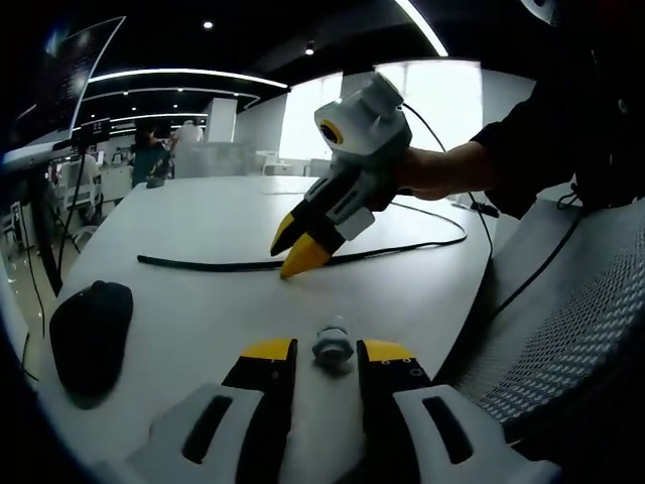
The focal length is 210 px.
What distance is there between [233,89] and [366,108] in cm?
624.8

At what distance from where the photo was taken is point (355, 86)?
9.064 feet

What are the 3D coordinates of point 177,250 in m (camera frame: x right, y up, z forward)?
(-0.186, -0.007, 0.220)

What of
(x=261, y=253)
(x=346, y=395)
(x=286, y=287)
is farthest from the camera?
(x=261, y=253)

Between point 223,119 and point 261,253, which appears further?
point 223,119

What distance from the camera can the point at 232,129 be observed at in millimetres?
5256

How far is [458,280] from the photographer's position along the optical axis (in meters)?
0.247

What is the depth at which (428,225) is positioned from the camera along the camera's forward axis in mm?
548

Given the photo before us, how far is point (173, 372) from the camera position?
8.4cm

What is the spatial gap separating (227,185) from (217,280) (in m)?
0.702

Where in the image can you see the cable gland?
(333,346)

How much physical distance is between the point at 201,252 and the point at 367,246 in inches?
9.27

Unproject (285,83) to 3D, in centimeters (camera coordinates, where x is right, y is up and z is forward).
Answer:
(-95.5, 377.1, 386.2)

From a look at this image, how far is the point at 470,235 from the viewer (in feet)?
1.742

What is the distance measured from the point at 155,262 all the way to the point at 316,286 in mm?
186

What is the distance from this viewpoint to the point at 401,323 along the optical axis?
16.3 cm

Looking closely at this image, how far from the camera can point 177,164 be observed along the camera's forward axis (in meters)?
0.888

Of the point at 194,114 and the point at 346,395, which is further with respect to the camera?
the point at 194,114
